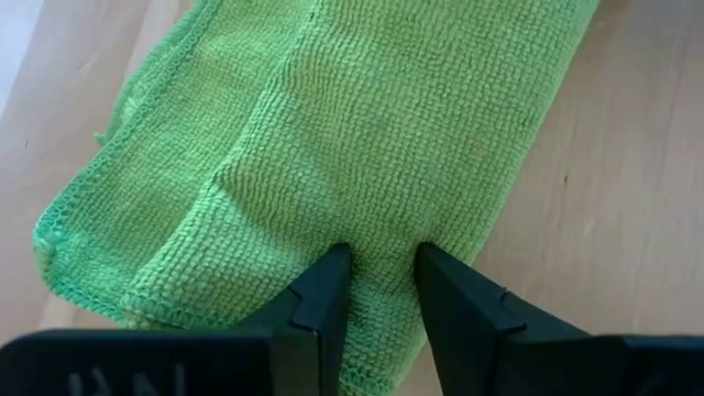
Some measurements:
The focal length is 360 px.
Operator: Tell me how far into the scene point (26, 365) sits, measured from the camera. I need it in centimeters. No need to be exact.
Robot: 4 centimeters.
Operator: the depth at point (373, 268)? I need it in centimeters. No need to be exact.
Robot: 10 centimeters.
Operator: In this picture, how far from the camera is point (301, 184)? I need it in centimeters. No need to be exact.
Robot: 10 centimeters.
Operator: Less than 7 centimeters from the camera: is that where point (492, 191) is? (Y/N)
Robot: N.
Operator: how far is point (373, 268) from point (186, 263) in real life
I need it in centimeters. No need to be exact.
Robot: 5 centimeters.
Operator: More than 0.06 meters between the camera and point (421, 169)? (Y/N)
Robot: Y.
